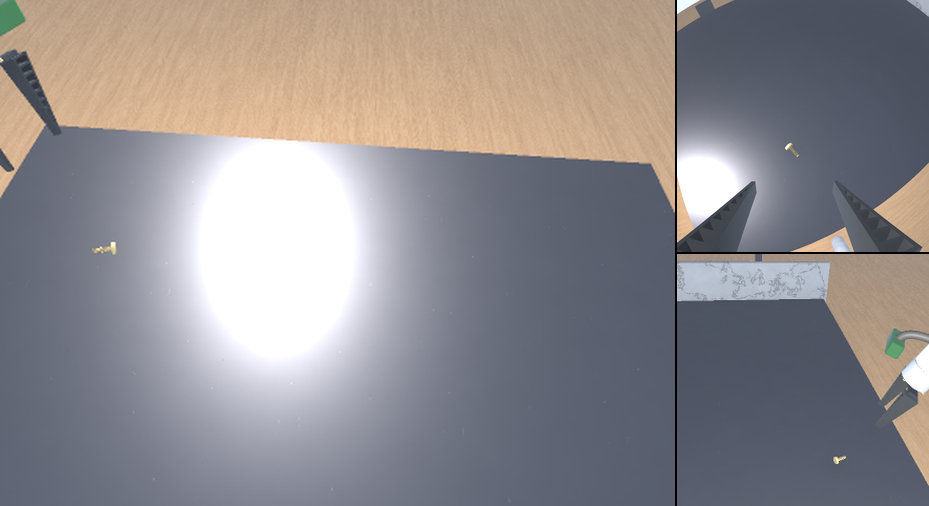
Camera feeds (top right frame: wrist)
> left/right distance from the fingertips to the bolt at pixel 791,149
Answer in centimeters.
left 0.4 cm
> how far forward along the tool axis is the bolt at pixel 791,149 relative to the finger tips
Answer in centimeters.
13.7 cm
